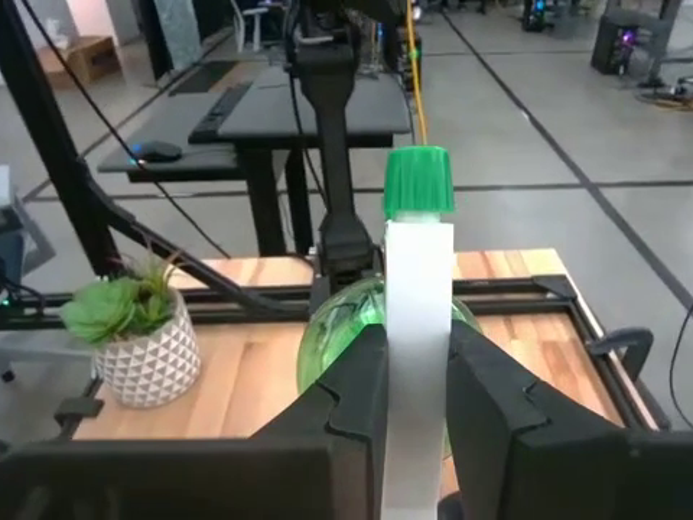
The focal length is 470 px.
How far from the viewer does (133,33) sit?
538.9cm

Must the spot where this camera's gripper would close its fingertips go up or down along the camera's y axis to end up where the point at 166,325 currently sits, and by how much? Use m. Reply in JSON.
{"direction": "down", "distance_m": 0.065}

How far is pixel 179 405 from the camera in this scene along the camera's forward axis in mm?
658

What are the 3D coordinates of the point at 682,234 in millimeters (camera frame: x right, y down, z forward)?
(1808, -137, 2410)

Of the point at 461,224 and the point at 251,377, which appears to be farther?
the point at 461,224

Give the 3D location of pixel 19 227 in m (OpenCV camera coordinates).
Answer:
(-1.070, -0.107, 1.570)

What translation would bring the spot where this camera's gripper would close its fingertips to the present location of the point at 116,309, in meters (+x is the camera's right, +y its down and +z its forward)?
(-0.302, 0.043, 0.485)

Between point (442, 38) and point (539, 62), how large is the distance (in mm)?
1642

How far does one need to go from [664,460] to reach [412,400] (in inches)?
2.66

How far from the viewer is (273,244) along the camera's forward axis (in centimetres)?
131.9

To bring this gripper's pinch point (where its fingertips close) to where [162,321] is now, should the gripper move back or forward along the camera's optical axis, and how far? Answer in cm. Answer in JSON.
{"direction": "forward", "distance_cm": 51.4}

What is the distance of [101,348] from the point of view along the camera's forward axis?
1.928 feet

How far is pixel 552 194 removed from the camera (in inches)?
111.93

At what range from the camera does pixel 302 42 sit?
0.59 m

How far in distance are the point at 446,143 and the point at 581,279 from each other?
1.77m

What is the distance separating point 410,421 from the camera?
102mm

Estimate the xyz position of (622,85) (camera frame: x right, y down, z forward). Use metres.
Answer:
(2.779, -1.749, 4.537)

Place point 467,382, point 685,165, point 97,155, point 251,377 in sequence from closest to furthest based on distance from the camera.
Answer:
point 467,382, point 251,377, point 685,165, point 97,155

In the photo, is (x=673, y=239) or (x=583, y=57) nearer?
(x=673, y=239)

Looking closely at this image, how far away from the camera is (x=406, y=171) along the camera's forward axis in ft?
0.32

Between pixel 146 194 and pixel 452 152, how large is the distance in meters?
2.15

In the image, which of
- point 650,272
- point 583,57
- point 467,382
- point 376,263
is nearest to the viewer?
point 467,382

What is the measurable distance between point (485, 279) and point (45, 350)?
66.93 inches

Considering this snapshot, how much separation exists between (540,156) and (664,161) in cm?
83.3

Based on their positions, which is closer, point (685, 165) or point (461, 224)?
point (461, 224)

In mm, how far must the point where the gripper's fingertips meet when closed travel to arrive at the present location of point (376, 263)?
637

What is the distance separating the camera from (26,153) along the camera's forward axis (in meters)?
3.77
